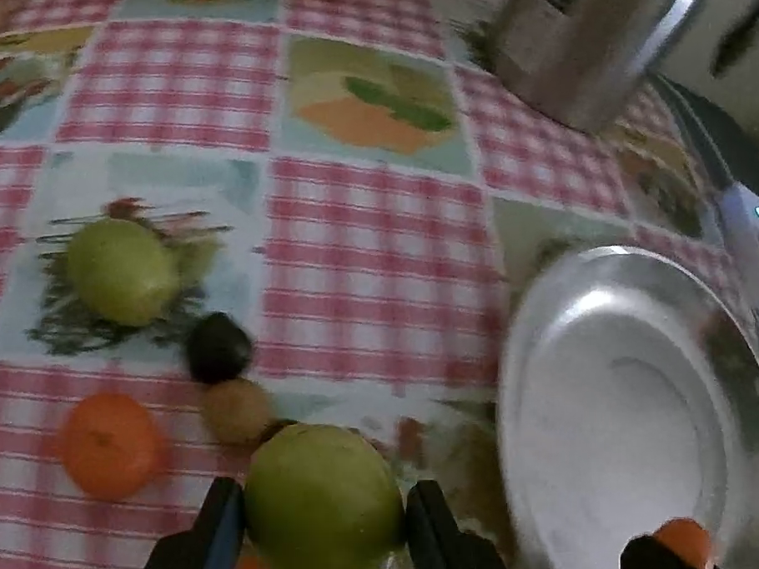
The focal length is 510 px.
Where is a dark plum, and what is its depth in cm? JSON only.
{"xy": [219, 347], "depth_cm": 19.3}
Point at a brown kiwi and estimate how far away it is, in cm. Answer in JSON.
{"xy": [238, 410], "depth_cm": 18.5}
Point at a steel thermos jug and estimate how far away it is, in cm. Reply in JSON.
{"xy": [611, 12], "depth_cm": 23.2}
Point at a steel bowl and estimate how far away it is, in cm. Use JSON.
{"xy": [728, 354], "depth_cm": 25.2}
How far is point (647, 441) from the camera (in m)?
0.24
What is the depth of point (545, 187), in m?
0.29
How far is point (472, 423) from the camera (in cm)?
22.3
